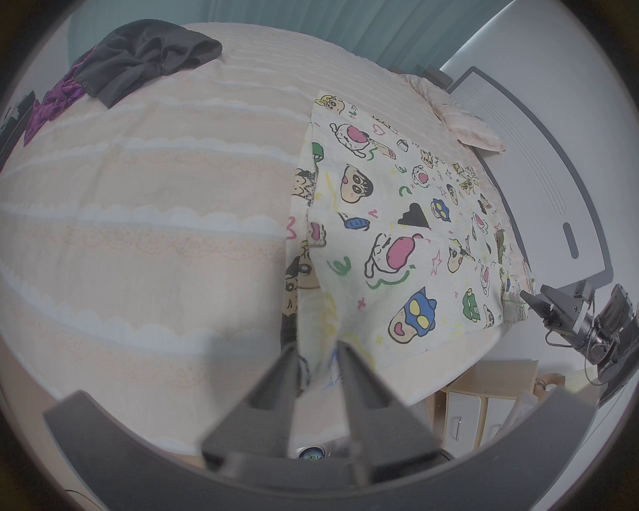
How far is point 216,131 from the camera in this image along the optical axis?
0.127 metres

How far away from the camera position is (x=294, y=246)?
0.120 metres

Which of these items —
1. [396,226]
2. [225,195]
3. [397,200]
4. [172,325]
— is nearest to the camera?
[172,325]

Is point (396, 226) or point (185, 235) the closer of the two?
point (185, 235)

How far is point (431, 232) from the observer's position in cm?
14.5

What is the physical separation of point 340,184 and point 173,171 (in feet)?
0.464

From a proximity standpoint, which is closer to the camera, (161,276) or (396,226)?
(161,276)

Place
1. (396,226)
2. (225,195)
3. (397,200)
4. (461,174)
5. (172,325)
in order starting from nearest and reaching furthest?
(172,325), (225,195), (396,226), (397,200), (461,174)

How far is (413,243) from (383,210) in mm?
43

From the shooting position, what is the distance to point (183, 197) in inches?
3.97

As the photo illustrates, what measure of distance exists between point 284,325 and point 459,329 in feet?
0.650

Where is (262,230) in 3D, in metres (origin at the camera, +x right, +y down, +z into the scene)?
(-0.039, -0.017, 0.116)

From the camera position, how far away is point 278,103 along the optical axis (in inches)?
6.65

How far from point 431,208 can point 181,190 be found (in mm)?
286

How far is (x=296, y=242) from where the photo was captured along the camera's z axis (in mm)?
121

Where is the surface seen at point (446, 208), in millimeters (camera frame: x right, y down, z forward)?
(205, -75, 234)

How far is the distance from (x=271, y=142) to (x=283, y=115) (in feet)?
0.182

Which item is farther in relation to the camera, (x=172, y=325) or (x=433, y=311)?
(x=433, y=311)

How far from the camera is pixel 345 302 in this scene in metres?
0.103

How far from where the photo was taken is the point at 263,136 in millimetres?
144

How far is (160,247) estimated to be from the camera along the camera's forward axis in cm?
8.6

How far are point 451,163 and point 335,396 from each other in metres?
0.540

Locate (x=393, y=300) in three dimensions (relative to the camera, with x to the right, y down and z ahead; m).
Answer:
(0.056, 0.034, 0.121)
